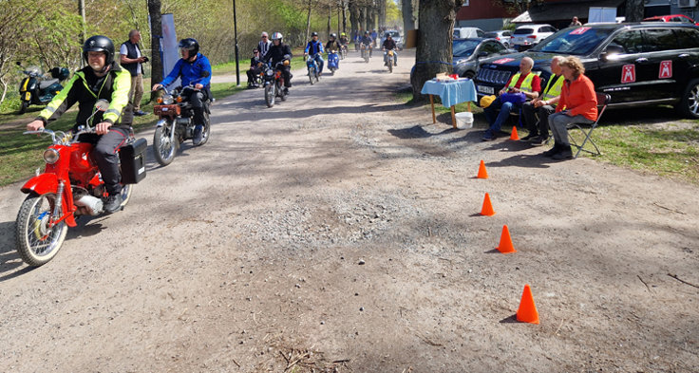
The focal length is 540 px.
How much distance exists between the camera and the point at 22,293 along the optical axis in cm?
452

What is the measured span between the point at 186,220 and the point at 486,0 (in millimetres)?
52951

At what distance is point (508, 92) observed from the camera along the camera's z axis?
378 inches

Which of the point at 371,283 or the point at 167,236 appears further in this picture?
the point at 167,236

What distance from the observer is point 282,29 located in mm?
54625

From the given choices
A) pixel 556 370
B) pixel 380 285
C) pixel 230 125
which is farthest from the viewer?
pixel 230 125

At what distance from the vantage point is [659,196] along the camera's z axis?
656 centimetres

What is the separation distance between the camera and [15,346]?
3764mm

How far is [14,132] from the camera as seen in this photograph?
12172 millimetres

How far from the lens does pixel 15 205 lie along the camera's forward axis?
681cm

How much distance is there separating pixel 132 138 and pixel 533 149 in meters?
6.06

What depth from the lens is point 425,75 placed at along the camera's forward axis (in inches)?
534

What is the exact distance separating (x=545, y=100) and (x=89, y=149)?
6977 mm

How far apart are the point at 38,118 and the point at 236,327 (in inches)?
122

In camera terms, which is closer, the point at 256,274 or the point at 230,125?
the point at 256,274

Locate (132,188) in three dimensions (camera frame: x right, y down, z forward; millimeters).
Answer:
(-2910, 25, 7277)

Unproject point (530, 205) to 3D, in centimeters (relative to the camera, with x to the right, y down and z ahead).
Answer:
(209, 22, 627)

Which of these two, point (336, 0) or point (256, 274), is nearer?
point (256, 274)

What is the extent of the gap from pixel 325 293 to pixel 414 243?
1286 mm

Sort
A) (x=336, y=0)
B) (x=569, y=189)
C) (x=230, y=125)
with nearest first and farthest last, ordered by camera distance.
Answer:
(x=569, y=189), (x=230, y=125), (x=336, y=0)

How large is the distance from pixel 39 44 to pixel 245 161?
12.0 meters

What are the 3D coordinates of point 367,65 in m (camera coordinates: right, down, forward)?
(0.97, -6.66, 29.97)

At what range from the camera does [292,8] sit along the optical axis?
55562mm
